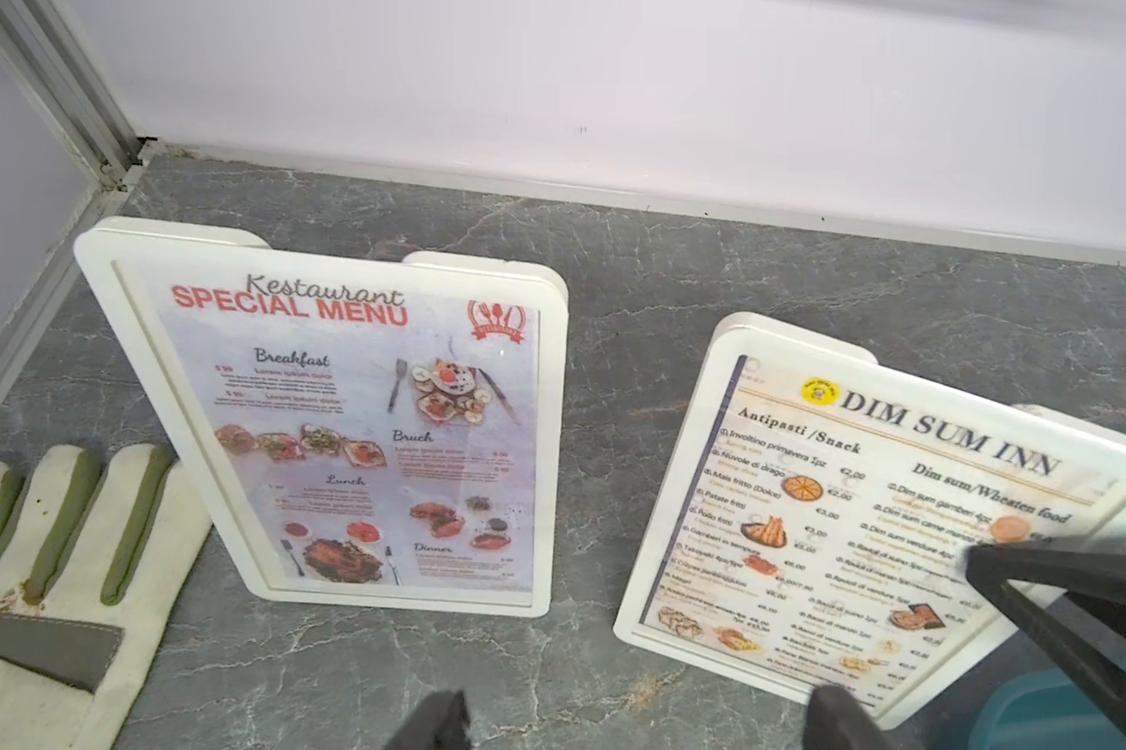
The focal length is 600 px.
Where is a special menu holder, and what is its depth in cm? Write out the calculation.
Location: (357, 389)
Endpoints: (154, 405), (560, 434)
Size in the image = sqrt((560 - 154)**2 + (434 - 405)**2) = 407 px
Real size ~ 16.8 cm
Distance from the camera = focal length * real size / size in the image = 600 * 16.8 / 407 = 24.8 cm
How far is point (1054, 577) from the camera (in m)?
0.206
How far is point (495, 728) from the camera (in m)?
0.330
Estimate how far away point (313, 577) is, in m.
0.332
